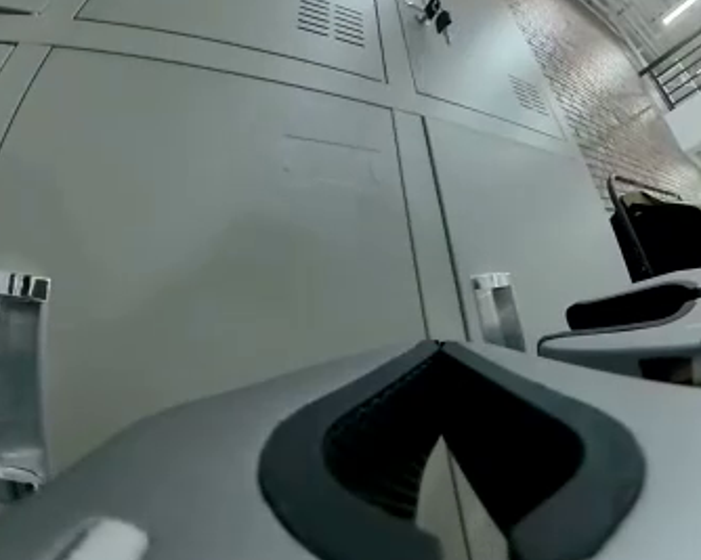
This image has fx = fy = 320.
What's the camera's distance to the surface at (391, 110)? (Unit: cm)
~23.4 centimetres
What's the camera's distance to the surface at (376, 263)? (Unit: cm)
~19.9 centimetres
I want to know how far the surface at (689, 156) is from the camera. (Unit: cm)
~250.8 centimetres
